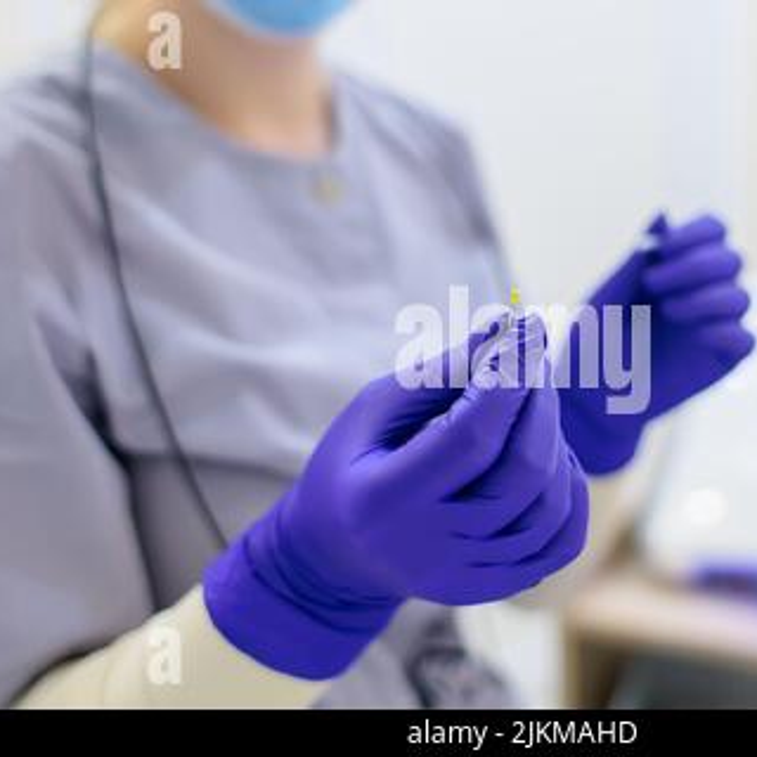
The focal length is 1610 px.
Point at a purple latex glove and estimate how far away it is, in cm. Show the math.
Position in the image: (408, 512)
Endpoints: (228, 635), (559, 408)
Apparent size = √((559 - 228)² + (635 - 408)²) = 401 px
Real size ≈ 18.0 cm
Depth = focal length × real size / apparent size = 1610 × 18.0 / 401 = 72.3 cm
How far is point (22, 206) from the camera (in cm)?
85.9
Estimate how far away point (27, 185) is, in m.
0.867
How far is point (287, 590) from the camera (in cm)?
76.8
